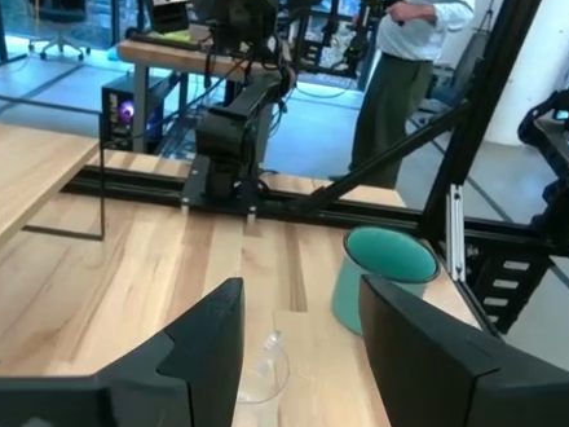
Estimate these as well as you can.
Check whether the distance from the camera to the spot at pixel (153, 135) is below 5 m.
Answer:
yes
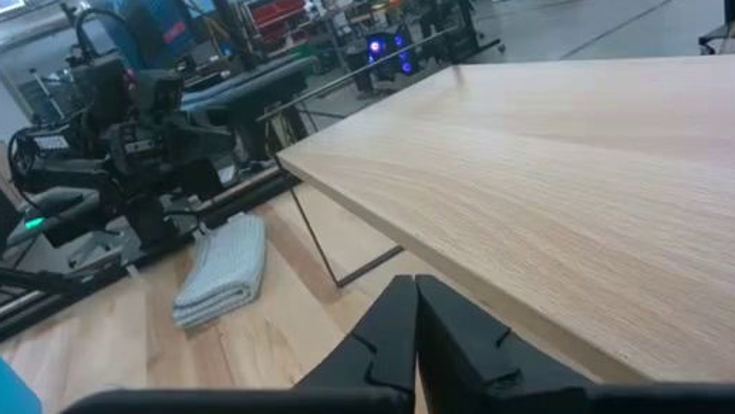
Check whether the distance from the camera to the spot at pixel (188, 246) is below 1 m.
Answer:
yes
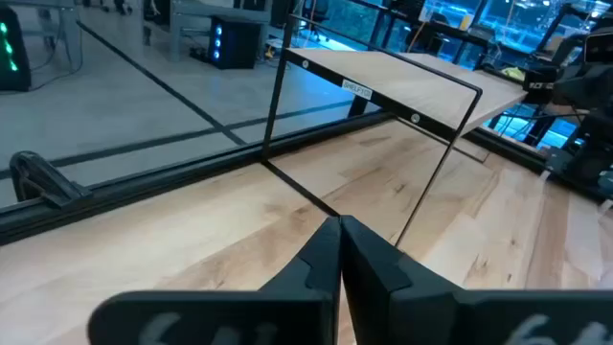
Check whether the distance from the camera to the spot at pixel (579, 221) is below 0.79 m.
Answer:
yes
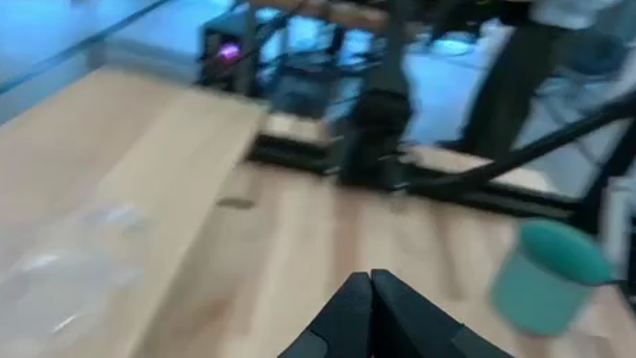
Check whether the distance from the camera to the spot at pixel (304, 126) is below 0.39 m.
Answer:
no
